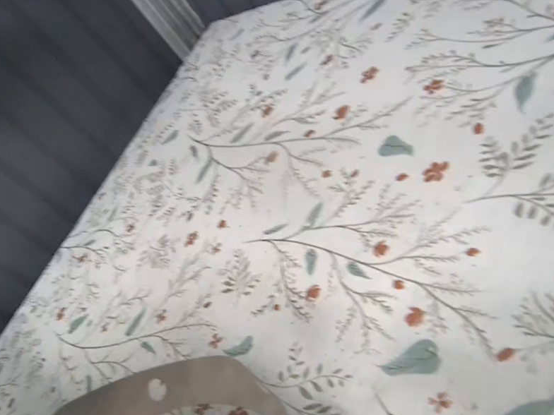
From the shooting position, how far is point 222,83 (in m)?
0.63

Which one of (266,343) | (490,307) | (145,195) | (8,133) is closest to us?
(490,307)

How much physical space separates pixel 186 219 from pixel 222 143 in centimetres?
9.4

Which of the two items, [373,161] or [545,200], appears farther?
[373,161]

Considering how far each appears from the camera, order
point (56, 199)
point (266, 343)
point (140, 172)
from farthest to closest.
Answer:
point (56, 199)
point (140, 172)
point (266, 343)

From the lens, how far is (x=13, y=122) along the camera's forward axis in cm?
67.5

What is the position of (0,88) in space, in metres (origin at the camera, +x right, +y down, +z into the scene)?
(-0.383, -0.151, 0.664)

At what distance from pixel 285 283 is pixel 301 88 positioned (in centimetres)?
22.2

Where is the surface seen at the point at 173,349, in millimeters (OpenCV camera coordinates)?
(-87, 111, 379)

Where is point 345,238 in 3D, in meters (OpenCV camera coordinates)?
(0.047, 0.022, 0.338)

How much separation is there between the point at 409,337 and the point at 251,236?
0.577 feet

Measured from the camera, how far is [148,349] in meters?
0.40

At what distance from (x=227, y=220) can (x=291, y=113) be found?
120mm

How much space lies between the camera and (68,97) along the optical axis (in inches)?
28.53

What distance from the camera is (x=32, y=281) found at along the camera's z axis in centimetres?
69.7

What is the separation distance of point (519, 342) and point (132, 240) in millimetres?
415

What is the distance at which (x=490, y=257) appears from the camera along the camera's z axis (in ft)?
0.87

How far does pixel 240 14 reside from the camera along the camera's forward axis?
2.369 feet

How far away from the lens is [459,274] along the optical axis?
27.0 centimetres

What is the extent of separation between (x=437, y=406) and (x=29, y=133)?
2.178 feet

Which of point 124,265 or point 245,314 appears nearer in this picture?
point 245,314

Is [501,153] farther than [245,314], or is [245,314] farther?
[245,314]

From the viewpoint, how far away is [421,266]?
0.29 m
